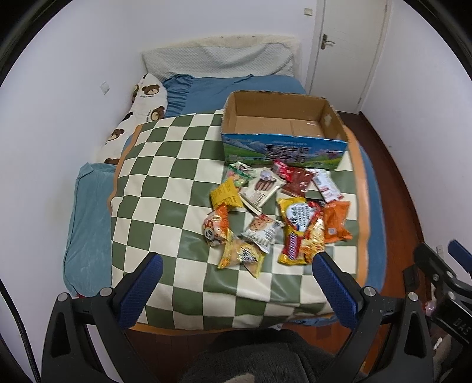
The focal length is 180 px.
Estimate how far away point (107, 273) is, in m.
0.57
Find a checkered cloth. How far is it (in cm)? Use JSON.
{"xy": [168, 174], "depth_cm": 48.6}
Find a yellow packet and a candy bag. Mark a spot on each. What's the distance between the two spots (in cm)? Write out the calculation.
Yellow packet: at (225, 193), depth ≈ 41.3 cm
Candy bag: at (215, 224), depth ≈ 38.0 cm
Gap across the image ≈ 6.8 cm
Depth gap = 41.3 - 38.0 = 3.3 cm
Distance = √(gap across the image² + depth gap²) = √(6.8² + 3.3²) = 7.6 cm
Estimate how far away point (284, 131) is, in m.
0.55
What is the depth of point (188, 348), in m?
0.81
